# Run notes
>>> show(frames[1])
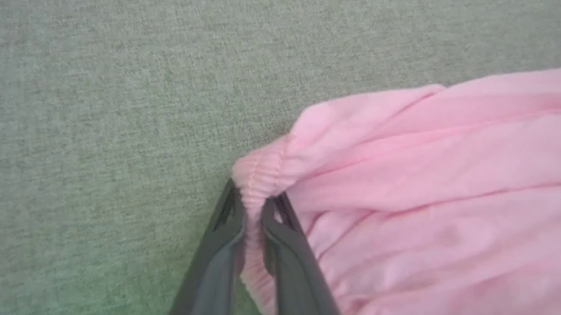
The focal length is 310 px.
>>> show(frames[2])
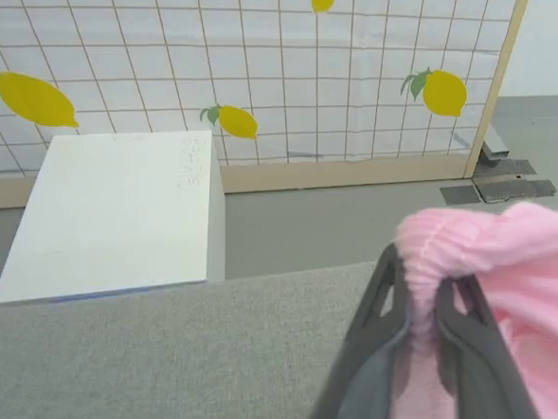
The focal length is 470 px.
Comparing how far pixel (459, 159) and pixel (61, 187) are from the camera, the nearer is pixel (61, 187).
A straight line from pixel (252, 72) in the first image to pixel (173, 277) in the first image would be 7.9 centimetres long.
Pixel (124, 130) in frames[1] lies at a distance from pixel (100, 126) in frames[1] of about 0.9 centimetres.
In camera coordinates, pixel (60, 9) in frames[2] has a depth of 63.9 centimetres.
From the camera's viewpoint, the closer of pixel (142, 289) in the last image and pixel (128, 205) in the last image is pixel (142, 289) in the last image.
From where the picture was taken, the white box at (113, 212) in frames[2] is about 67.0 centimetres away.
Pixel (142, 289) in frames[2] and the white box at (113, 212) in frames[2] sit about 13.3 centimetres from each other.
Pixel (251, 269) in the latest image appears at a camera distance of 77.2 centimetres.
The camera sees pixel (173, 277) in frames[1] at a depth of 9.3 centimetres.
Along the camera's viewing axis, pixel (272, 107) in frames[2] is 75.1 centimetres out.
